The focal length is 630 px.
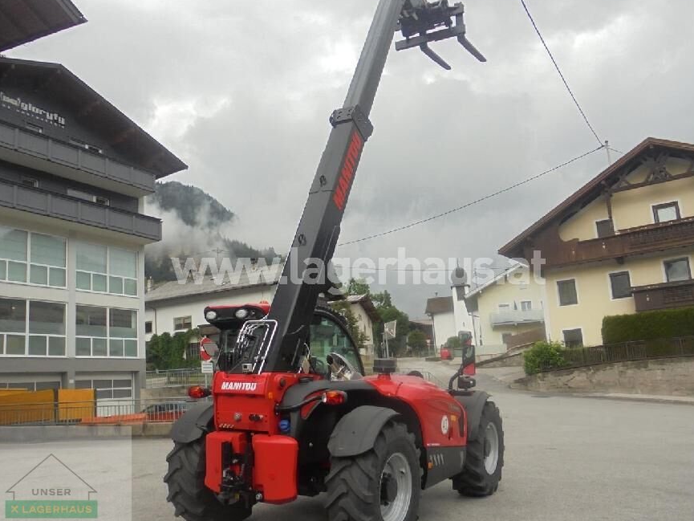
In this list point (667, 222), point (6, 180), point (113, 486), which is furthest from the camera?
point (667, 222)

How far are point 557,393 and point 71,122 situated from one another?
24.4m

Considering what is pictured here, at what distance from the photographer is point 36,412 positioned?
18.5m

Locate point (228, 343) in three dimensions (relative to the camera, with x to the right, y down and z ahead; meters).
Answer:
(-1.15, 0.80, 6.08)

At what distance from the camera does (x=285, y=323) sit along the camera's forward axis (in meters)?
5.23

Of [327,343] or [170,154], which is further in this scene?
[170,154]

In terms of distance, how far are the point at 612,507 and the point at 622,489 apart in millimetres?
993

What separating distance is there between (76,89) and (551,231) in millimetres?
23300

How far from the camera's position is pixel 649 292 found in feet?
90.5

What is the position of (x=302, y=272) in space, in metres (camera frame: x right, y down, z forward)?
(-0.39, 0.11, 5.44)

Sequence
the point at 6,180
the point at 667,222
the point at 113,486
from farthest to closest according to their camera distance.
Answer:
the point at 667,222 → the point at 6,180 → the point at 113,486

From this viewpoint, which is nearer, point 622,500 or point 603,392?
point 622,500

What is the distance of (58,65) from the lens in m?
27.0

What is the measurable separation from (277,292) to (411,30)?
16.4 feet

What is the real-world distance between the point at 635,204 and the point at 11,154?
27.1 m

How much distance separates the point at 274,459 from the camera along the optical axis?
463 cm

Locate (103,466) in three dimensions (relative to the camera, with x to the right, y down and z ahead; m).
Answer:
(-4.07, 3.43, 10.49)

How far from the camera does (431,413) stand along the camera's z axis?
18.6 feet

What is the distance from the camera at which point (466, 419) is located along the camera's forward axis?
6555mm

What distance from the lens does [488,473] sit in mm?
6716

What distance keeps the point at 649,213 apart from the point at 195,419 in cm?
2848

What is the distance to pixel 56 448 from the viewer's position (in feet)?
47.5

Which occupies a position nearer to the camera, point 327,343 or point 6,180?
point 327,343
